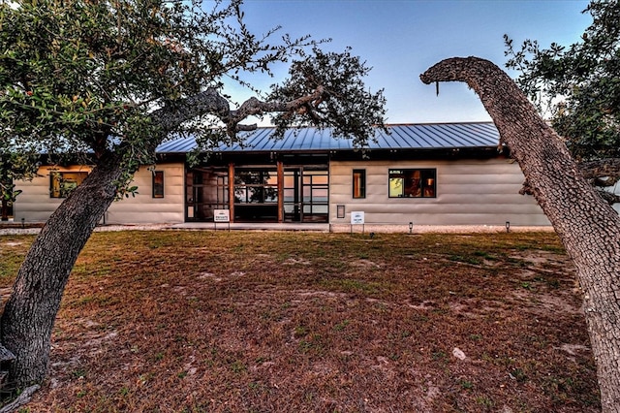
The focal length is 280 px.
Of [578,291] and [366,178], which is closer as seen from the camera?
[578,291]

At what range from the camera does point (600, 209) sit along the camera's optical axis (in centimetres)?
198

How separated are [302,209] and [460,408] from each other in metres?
10.5

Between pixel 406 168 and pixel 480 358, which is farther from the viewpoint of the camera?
pixel 406 168

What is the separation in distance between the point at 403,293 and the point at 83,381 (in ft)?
12.5

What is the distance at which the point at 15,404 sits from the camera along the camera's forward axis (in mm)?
1990

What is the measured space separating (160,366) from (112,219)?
39.4ft

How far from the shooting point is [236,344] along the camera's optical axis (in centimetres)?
281

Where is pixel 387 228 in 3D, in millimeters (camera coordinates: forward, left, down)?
(10547, -2959, 827)

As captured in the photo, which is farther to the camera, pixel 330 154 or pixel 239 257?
pixel 330 154

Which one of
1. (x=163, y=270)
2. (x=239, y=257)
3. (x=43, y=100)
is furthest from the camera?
(x=239, y=257)

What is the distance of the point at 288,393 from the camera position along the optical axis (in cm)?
212

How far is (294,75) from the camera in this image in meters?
6.00

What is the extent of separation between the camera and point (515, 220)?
10844 millimetres

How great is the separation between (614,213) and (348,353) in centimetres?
238

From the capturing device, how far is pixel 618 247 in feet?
6.02

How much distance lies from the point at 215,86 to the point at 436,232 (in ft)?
29.3

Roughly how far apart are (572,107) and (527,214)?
28.4 ft

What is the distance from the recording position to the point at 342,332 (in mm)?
3039

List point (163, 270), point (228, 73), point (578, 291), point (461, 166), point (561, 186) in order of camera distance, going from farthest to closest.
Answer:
point (461, 166) > point (163, 270) > point (578, 291) > point (228, 73) > point (561, 186)

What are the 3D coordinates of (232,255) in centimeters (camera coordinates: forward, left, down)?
(662, 183, 117)

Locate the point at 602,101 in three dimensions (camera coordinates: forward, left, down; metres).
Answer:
(3.21, -3.38, -1.22)

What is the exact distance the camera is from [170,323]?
325 cm
